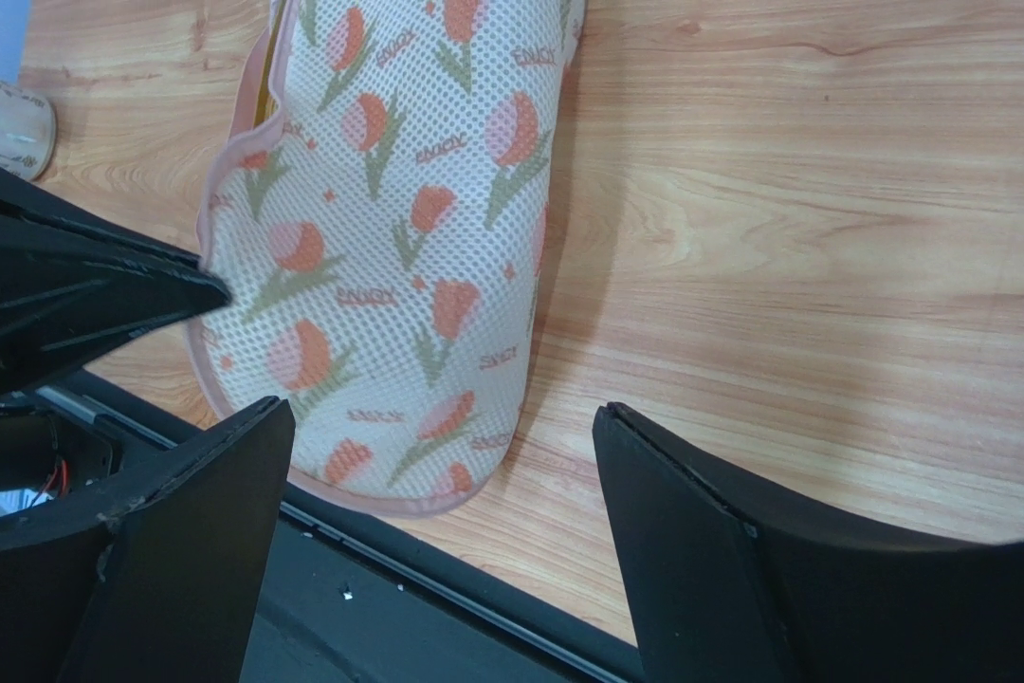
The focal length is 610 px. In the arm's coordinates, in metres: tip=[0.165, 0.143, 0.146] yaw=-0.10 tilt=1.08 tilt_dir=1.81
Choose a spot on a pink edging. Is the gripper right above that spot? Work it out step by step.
Pink edging: at (400, 508)
Spot straight below the gripper: (615, 405)
Gap right in the image ~ -0.077 m
Gap up in the image ~ -0.043 m
Image right, in the arm's axes = (cos(yaw), sin(yaw)) = (cos(-0.10), sin(-0.10)) = (0.995, -0.100)
Image up, in the arm's axes = (-sin(yaw), cos(yaw)) = (0.100, 0.995)
Move = gap right * image right + gap up * image up = -0.077 * (0.995, -0.100) + (-0.043) * (0.100, 0.995) = (-0.081, -0.035) m
Goal = tip + move = (0.165, 0.143) + (-0.081, -0.035) = (0.084, 0.108) m
Distance to move = sqrt((-0.081)**2 + (-0.035)**2) = 0.088 m
Lined up (within 0.02 m)? 0.088 >= 0.02, so no
